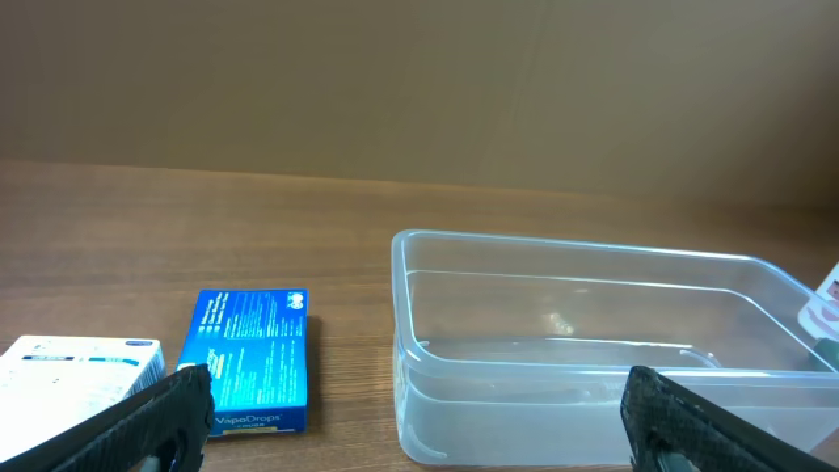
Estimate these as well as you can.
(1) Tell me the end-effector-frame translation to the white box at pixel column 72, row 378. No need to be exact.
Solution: Left 190 millimetres, down 99 millimetres and forward 102 millimetres.
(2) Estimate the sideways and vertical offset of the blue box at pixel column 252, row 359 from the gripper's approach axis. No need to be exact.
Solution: Left 107 millimetres and down 118 millimetres.
